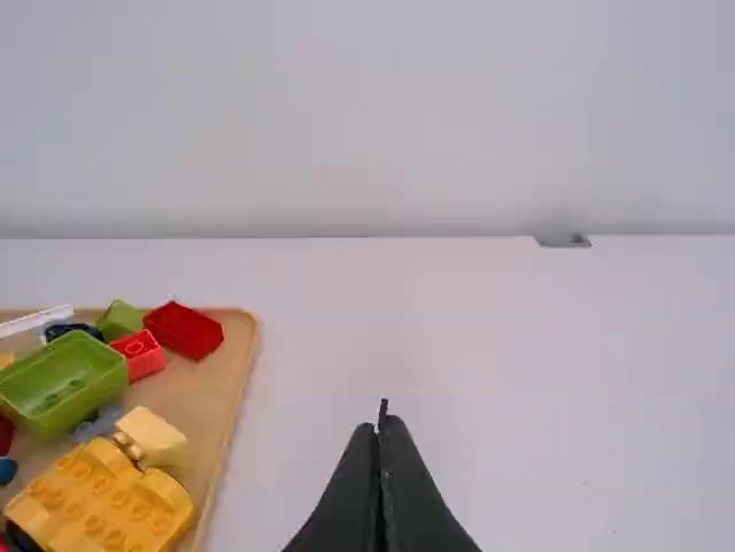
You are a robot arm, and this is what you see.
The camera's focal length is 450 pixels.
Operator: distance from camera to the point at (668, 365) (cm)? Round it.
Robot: Approx. 38 centimeters.
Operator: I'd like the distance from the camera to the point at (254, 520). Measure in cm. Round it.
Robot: Approx. 27 centimeters.
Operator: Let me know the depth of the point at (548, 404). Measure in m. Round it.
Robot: Approx. 0.34 meters.
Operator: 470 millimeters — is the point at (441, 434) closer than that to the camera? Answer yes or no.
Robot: Yes.
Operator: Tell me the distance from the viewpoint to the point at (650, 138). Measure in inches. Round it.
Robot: Approx. 21 inches.
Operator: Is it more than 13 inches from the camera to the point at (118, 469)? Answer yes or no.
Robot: No.
